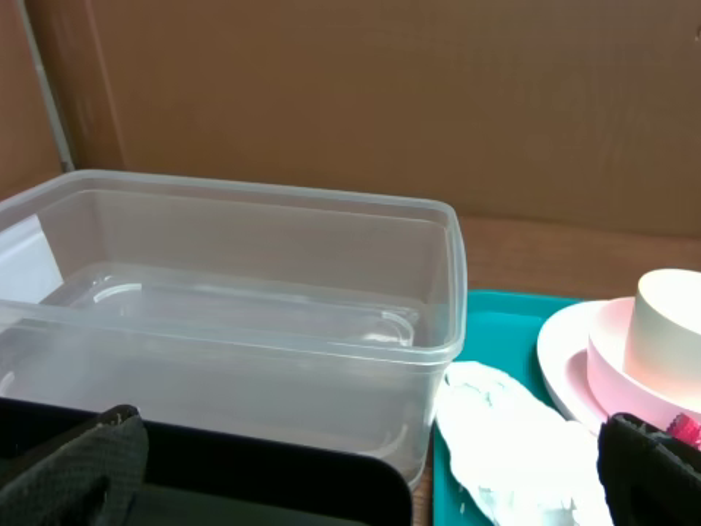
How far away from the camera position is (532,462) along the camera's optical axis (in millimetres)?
254

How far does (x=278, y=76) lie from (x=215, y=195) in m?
0.255

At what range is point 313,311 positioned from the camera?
0.410m

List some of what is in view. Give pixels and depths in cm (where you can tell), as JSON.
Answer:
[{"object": "tub", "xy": [199, 316]}, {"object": "cardboard wall", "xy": [416, 101], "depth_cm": 56.0}]

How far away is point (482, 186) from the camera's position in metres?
0.593

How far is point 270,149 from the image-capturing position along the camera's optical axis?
2.067ft

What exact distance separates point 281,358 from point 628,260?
1.470ft

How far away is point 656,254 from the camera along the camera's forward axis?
52.7cm

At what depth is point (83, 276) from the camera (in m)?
0.420

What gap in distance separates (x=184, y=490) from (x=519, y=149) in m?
0.494

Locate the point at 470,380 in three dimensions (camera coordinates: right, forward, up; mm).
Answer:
(77, 298, -75)

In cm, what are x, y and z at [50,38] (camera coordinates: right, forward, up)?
(-38.2, 62.1, 28.6)

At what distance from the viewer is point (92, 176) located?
1.310 feet

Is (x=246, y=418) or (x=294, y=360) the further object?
(x=246, y=418)

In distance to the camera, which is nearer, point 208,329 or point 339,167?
point 208,329

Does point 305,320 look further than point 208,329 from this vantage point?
Yes

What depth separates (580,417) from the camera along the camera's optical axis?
11.40 inches

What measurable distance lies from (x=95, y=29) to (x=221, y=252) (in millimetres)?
391
